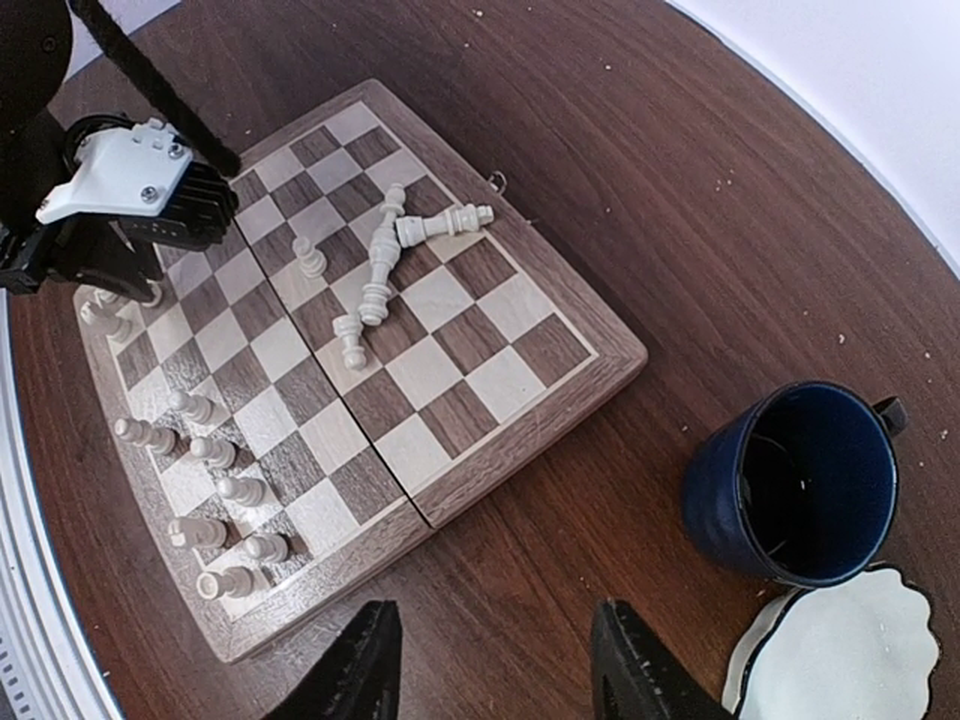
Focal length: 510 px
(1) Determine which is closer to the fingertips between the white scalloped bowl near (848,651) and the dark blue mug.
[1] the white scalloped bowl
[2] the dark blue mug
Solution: 2
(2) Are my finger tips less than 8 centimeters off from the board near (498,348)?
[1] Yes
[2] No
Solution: 2
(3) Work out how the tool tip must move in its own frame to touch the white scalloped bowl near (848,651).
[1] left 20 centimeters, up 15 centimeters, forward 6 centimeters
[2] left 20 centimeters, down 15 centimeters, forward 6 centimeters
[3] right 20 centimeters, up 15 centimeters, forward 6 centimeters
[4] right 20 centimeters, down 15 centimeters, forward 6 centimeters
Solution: 4
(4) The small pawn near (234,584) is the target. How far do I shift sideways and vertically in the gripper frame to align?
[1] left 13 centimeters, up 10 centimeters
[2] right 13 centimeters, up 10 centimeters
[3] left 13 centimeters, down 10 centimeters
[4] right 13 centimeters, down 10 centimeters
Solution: 3
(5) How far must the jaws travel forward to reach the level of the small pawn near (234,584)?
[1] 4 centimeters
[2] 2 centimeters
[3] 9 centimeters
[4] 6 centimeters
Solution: 3
